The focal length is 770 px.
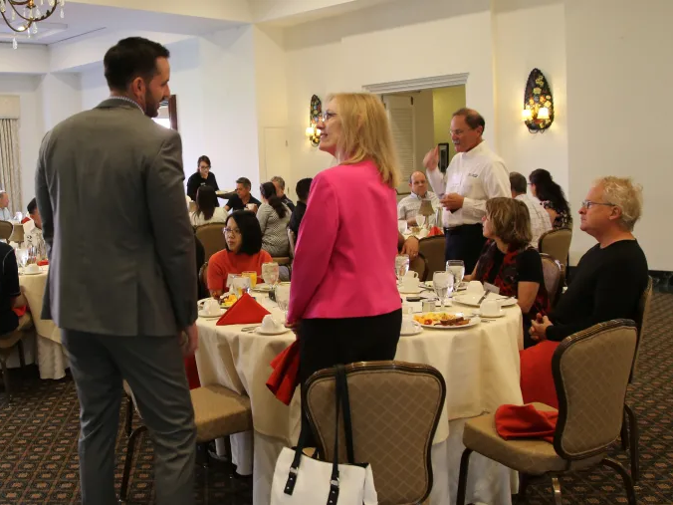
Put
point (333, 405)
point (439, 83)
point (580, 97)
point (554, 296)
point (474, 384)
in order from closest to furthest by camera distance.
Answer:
point (333, 405)
point (474, 384)
point (554, 296)
point (580, 97)
point (439, 83)

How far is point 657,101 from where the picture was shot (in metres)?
8.30

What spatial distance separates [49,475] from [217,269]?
1.51 meters

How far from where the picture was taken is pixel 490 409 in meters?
3.36

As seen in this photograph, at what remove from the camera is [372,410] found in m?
2.43

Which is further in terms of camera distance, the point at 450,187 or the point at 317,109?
the point at 317,109

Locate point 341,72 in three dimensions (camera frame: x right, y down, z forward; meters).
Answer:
(0.09, -2.80, 11.93)

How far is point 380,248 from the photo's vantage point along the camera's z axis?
2638 mm

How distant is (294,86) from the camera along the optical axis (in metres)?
12.8

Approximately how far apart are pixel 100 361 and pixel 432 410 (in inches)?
44.6

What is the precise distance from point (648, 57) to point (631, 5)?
61cm

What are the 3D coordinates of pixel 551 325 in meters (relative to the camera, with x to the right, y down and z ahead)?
(1.02, 0.34, 3.64)

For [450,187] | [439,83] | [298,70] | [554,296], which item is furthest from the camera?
[298,70]

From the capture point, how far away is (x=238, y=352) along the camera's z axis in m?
3.40

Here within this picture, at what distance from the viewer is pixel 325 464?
2.30 m

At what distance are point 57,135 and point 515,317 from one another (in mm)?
2138

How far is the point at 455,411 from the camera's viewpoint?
3.33 metres

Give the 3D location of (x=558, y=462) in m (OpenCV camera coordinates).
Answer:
(0.80, 0.76, 2.78)

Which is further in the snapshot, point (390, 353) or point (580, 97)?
point (580, 97)

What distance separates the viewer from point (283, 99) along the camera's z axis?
12888 mm

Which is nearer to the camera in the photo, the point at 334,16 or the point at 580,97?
the point at 580,97

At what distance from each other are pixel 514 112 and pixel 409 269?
5.35m

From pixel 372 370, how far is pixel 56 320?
1.06 metres
